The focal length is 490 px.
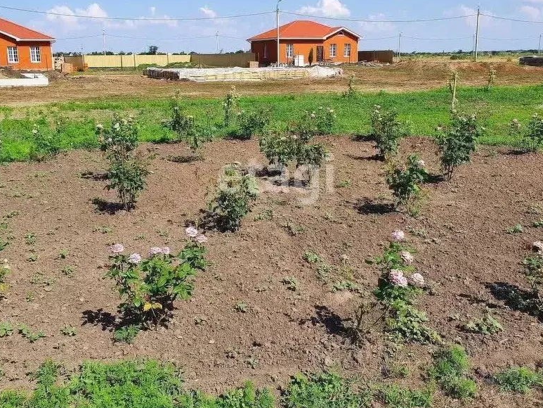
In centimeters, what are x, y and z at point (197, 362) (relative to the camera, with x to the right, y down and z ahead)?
(-54, 116, 370)

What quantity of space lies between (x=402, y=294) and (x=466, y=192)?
388cm

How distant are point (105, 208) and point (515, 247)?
195 inches

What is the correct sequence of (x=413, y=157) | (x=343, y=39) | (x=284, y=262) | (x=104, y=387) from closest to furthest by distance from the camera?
(x=104, y=387), (x=284, y=262), (x=413, y=157), (x=343, y=39)

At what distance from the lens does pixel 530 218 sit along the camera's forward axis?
19.9 ft

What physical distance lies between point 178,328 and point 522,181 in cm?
576

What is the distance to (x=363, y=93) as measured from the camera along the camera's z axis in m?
20.8

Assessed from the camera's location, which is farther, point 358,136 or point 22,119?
point 22,119

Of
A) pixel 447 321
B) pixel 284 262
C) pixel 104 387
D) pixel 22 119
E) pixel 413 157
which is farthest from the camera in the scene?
pixel 22 119

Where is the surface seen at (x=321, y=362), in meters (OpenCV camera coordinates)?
(0.37, 1.17, 3.70)

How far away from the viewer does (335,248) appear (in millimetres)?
5388

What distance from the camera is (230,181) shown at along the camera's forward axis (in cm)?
582

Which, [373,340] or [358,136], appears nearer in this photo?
[373,340]

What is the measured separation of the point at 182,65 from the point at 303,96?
33503mm

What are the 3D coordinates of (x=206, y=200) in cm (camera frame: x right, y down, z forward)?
(-88, -5, 661)

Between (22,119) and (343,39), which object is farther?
(343,39)

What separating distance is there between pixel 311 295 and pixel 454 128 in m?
4.31

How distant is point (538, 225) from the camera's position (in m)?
5.84

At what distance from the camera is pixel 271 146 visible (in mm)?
7543

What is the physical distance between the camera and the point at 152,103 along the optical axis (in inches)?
679

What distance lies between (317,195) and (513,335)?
333cm

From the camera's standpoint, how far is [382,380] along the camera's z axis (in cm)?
352

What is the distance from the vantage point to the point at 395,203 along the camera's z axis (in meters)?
6.55
